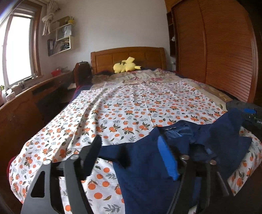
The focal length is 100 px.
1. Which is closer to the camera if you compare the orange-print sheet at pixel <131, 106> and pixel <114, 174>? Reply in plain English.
Measured from the camera, the closer of the orange-print sheet at pixel <131, 106> and pixel <114, 174> is pixel <114, 174>.
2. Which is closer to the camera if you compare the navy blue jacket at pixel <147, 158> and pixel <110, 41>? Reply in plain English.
Measured from the camera, the closer of the navy blue jacket at pixel <147, 158> and pixel <110, 41> is the navy blue jacket at pixel <147, 158>.
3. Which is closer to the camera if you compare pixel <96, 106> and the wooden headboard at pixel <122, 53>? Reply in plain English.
Measured from the camera, the closer of pixel <96, 106> and the wooden headboard at pixel <122, 53> is pixel <96, 106>.
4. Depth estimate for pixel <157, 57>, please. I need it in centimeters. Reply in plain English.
Pixel <157, 57> has a depth from the camera of 187.1 centimeters.
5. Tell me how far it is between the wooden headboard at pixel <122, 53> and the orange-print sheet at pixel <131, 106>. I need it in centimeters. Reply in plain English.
Measured in 3D, the distance from the wooden headboard at pixel <122, 53> to the orange-print sheet at pixel <131, 106> is 154.4 centimeters.
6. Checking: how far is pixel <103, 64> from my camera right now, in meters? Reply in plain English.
From the viewpoint of this photo, pixel <103, 64> is 1.806 meters away.
